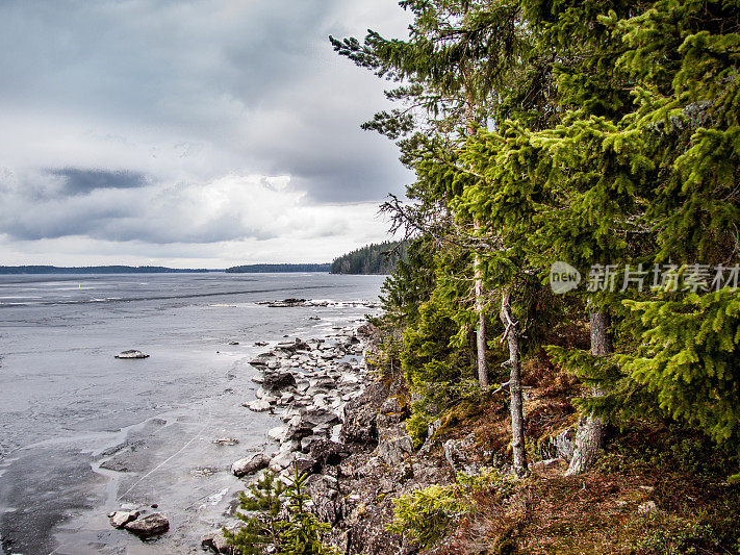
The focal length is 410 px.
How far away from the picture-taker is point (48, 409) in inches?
942

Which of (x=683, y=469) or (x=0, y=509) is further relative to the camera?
(x=0, y=509)

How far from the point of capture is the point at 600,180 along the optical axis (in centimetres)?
388

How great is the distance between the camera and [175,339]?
47547mm

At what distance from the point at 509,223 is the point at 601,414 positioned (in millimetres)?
2286

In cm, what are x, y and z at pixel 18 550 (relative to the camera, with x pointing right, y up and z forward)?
(-1028, -797, 1170)

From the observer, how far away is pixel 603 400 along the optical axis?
417cm

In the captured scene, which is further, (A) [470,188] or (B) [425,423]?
(B) [425,423]

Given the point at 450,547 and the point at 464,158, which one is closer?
the point at 464,158

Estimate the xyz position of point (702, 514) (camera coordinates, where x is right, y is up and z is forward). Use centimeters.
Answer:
(375, -268, 464)

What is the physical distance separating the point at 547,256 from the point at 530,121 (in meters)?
2.62

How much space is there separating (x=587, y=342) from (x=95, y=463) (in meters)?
20.0

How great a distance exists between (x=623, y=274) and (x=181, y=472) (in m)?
17.6

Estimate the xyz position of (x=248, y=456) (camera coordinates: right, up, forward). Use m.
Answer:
(-5.19, -7.63, 17.21)

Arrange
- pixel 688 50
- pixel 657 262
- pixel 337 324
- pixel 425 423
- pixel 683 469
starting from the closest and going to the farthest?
pixel 688 50 < pixel 657 262 < pixel 683 469 < pixel 425 423 < pixel 337 324

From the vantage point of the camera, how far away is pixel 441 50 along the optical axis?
7.34m

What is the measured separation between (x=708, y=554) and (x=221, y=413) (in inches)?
911

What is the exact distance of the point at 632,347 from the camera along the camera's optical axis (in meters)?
5.40

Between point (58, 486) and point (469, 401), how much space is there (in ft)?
52.1

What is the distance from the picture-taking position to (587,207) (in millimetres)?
3986

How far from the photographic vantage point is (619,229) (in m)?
4.57

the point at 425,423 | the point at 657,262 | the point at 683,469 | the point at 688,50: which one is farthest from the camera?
the point at 425,423

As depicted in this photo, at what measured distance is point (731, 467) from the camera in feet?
17.7
